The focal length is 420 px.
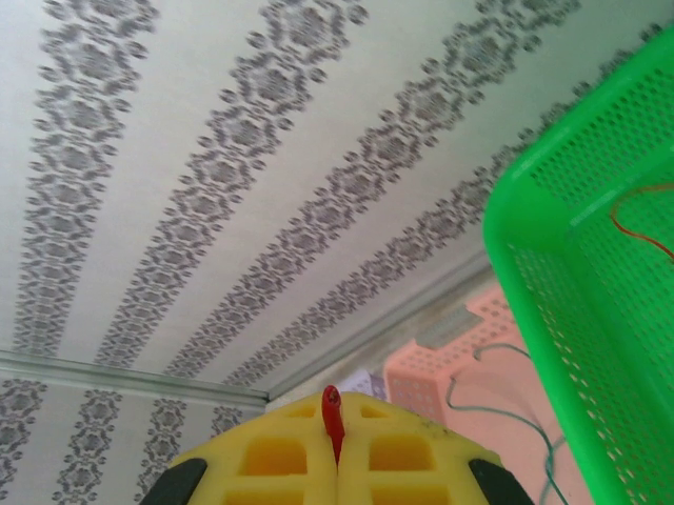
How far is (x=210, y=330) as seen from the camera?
0.74 metres

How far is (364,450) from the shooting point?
0.07 m

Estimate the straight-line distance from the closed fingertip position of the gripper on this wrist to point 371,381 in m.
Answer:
0.46

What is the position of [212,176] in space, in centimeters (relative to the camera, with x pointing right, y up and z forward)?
(-13.5, 8.7, 44.7)

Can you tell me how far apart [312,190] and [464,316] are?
21.7cm

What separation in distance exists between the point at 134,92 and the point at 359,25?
0.669ft

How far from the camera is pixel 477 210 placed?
1.667 feet

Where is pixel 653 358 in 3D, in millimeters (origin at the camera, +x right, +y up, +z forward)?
(267, -85, 345)

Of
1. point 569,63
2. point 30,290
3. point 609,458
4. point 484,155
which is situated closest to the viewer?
point 609,458

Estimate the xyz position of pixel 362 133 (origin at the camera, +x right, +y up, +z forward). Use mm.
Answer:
(25, 122, 408)

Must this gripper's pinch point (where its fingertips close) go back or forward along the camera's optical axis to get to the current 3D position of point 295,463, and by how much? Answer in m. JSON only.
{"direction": "back", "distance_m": 0.020}

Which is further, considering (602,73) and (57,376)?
(57,376)

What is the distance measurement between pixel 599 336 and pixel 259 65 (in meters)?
0.38

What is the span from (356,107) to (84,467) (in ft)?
2.68

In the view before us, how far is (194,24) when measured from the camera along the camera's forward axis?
12.55 inches

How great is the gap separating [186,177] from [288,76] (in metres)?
0.17

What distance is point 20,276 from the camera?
0.58 m

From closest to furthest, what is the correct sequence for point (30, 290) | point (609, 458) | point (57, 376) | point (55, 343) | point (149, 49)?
1. point (609, 458)
2. point (149, 49)
3. point (30, 290)
4. point (55, 343)
5. point (57, 376)

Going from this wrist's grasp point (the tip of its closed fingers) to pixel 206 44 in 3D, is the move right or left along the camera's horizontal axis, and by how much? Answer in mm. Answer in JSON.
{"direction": "left", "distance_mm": 106}

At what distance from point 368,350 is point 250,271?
9.85 inches

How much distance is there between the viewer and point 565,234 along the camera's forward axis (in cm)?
43.8

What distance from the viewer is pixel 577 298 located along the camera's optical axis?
1.304ft

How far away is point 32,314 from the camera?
26.17 inches

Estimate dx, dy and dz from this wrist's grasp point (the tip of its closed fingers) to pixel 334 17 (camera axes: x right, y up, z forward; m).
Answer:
(-0.003, 0.222, 0.226)

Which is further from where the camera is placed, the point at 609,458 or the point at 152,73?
the point at 152,73

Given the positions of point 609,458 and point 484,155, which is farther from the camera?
point 484,155

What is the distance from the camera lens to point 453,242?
557 millimetres
